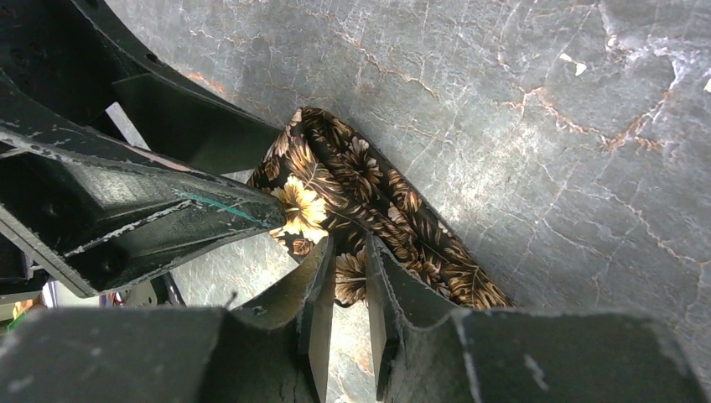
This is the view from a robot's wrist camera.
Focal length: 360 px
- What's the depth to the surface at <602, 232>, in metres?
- approximately 0.112 metres
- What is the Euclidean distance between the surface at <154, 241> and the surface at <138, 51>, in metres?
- approximately 0.090 metres
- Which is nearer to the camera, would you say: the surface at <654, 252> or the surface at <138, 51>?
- the surface at <654, 252>
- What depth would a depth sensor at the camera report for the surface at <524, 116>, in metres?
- approximately 0.124 metres
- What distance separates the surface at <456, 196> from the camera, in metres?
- approximately 0.142 metres
